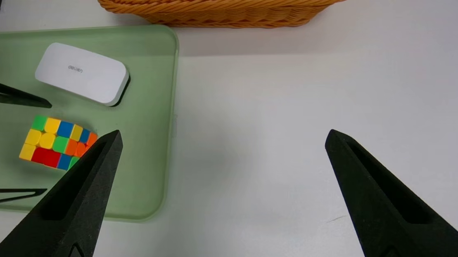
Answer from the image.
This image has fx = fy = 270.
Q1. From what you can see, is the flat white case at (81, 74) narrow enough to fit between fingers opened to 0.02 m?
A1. No.

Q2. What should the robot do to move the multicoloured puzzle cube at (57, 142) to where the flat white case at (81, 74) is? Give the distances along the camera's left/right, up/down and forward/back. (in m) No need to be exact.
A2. right 0.01, up 0.09, forward 0.04

